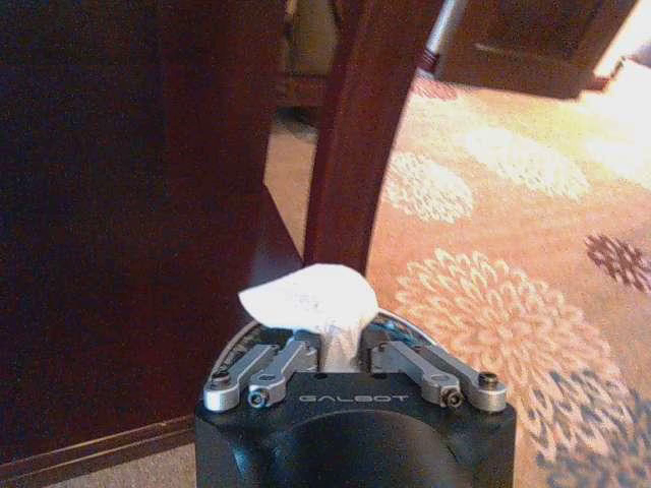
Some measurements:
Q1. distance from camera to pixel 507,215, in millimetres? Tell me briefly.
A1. The camera is separated from pixel 507,215 by 1048 millimetres.

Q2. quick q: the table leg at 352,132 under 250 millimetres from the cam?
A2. no

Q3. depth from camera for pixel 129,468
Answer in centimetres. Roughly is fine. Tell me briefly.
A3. Pixel 129,468 is at a depth of 46 centimetres.

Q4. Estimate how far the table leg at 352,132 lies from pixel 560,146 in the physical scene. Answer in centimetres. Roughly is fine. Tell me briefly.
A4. The vector from pixel 560,146 to the table leg at 352,132 has a length of 150 centimetres.

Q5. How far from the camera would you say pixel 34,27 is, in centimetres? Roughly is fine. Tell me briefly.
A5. The depth of pixel 34,27 is 48 centimetres.

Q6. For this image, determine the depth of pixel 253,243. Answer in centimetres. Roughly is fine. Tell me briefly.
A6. From the viewpoint of this photo, pixel 253,243 is 67 centimetres away.

